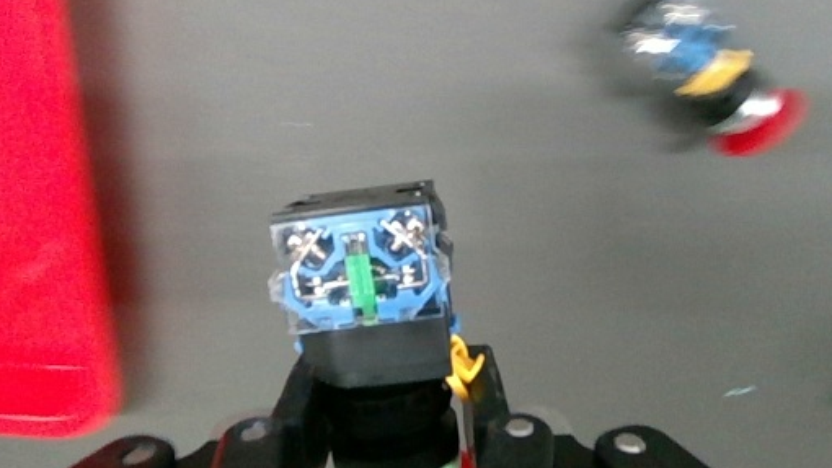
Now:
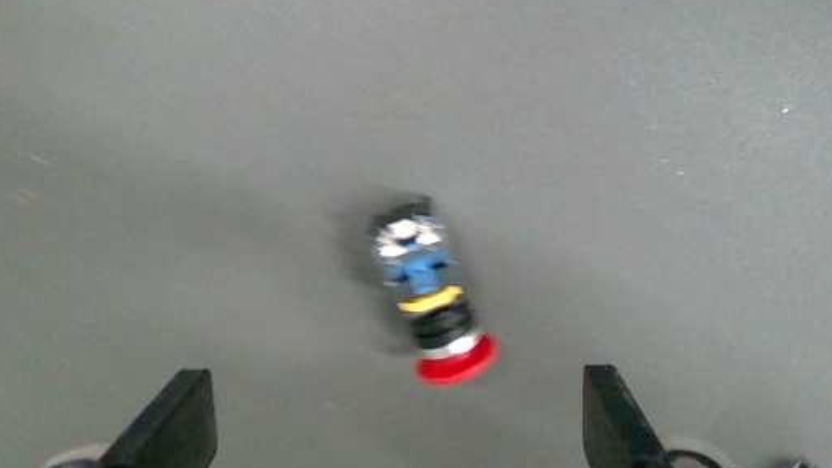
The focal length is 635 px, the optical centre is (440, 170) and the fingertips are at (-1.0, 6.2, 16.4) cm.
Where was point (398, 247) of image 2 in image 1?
[654, 35]
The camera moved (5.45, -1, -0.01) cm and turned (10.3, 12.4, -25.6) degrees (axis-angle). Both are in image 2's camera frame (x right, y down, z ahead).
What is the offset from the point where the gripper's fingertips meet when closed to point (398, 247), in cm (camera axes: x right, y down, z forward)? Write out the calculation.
In image 1: (654, 35)
Lens distortion: small
Corrected for the turn = (654, 35) rotated by (-10.3, -12.4, 25.6) degrees = (522, 221)
Shift in x = 522 - 398 = 124 px
Pixels from centre = 522 - 440 = 82 px
Depth = (focal length * move right - pixels from centre * move ahead) / shift = (635 * 5.45 - 82 * (-0.01)) / 124 = (3460.75 - (-0.82)) / 124 = 3461.57 / 124 = 27.9 cm
Right of the camera = (x - centre x) * depth / focal length = (398 - 440) * 27.9 / 635 = -1.8 cm
Down from the camera = (y - centre y) * depth / focal length = (247 - 170) * 27.9 / 635 = 3.4 cm
Offset = (right, down, depth) - fingertips = (-1.8, 3.4, 27.9) - (-1.0, 6.2, 16.4) = (-0.8, -2.8, 11.5) cm
Between the fingers? no
